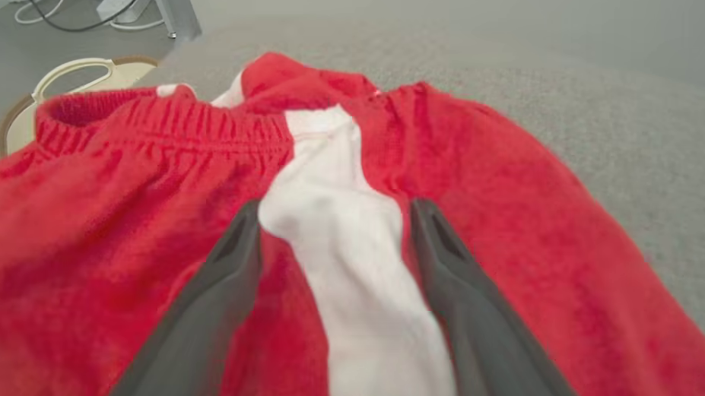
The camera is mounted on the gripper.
Operator: So how far away from us is the loop handle located at (79, 74) in this picture, in m?
Robot: 0.555
Operator: In this picture, how far from the camera is pixel (497, 99), in m?
Robot: 0.170
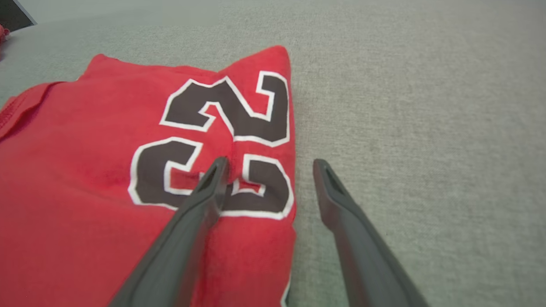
Operator: So how far away from us is pixel (449, 233) in this picture, in m?
Robot: 0.097
Operator: In this picture, how far from the camera is pixel (144, 83), in m?
Robot: 0.141
